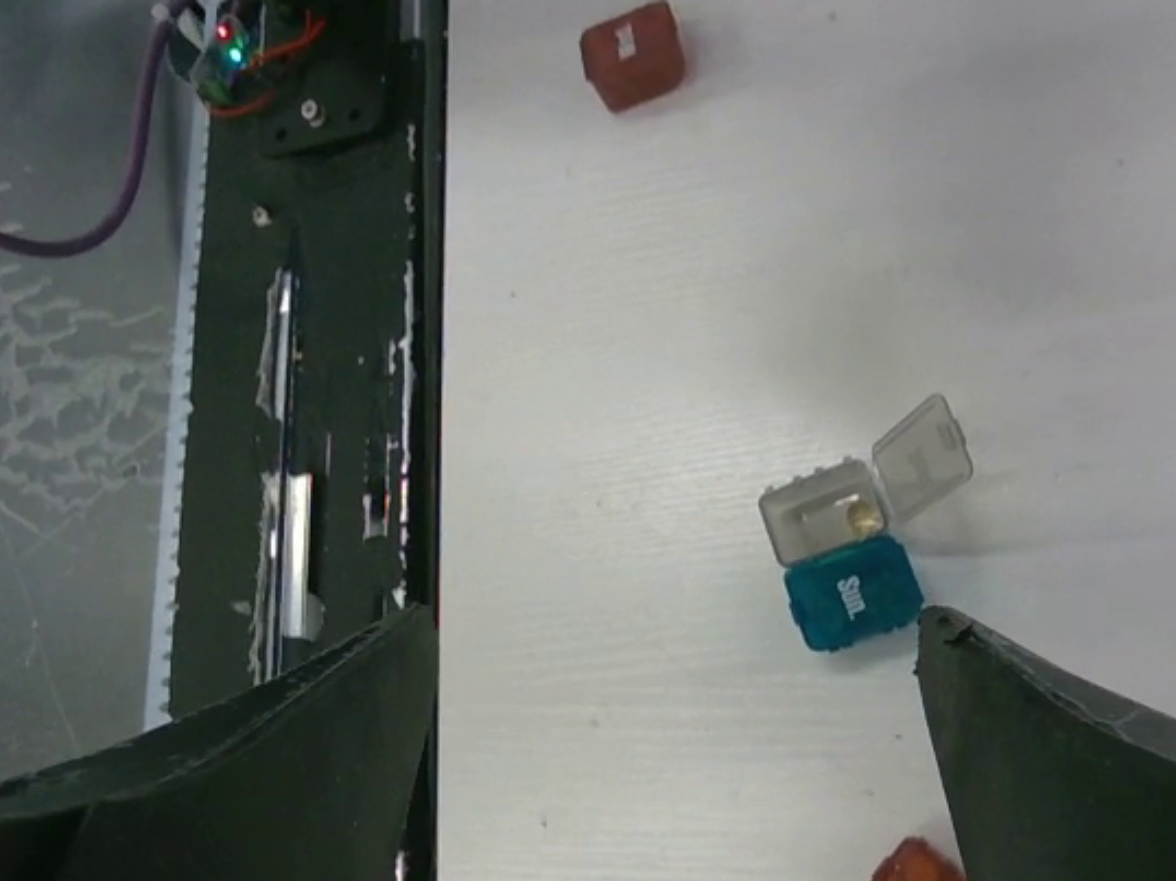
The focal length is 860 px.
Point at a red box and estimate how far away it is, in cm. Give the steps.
Position in the image: (630, 53)
Opposite edges: (586, 77), (681, 39)
Span in pixels = sqrt((681 - 586)^2 + (77 - 39)^2) = 102 px
Real span ≈ 4.1 cm
Depth = focal length * real span / span in pixels = 860 * 4.1 / 102 = 34.6 cm
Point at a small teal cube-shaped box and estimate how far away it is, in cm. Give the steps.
Position in the image: (857, 591)
Opposite edges: (792, 615), (914, 573)
Span in pixels = sqrt((914 - 792)^2 + (615 - 573)^2) = 129 px
Real span ≈ 4.0 cm
Depth = focal length * real span / span in pixels = 860 * 4.0 / 129 = 26.7 cm
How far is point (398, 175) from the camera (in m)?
0.381
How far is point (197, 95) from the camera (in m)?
0.407
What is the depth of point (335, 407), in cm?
36.6
